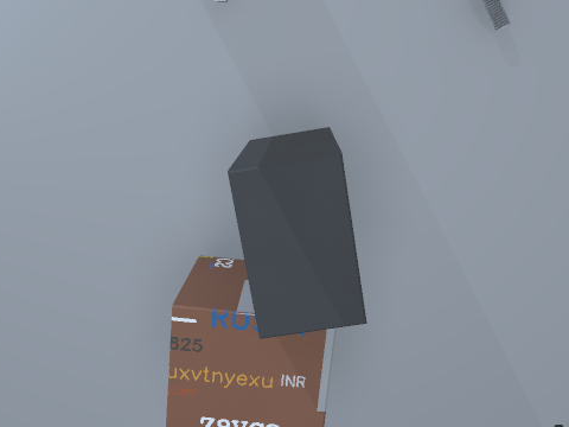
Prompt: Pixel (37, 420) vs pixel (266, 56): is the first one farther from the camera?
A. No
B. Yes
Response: B. Yes

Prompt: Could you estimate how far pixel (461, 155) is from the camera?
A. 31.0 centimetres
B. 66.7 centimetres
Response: A. 31.0 centimetres

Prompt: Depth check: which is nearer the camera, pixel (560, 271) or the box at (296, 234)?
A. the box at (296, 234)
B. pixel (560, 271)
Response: A. the box at (296, 234)

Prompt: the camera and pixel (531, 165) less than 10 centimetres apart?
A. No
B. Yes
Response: A. No

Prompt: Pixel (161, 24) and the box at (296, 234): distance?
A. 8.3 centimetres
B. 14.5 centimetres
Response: B. 14.5 centimetres

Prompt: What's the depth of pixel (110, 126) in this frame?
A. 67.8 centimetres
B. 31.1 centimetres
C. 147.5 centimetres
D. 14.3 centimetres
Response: B. 31.1 centimetres

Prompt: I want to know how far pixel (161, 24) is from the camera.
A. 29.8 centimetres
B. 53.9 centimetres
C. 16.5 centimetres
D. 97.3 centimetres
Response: A. 29.8 centimetres

